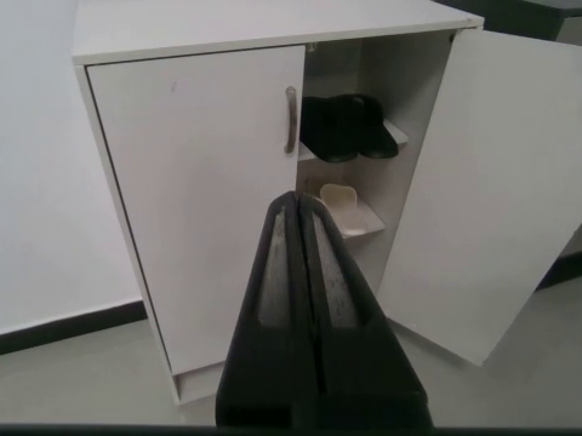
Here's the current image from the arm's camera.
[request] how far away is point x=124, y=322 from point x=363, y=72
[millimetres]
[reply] 839 mm
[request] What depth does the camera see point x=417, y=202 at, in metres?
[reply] 0.727 m
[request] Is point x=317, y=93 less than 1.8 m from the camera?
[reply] yes
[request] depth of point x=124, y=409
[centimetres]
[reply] 86.8 cm
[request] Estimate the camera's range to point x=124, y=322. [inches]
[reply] 39.8 in
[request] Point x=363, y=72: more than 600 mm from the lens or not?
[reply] yes
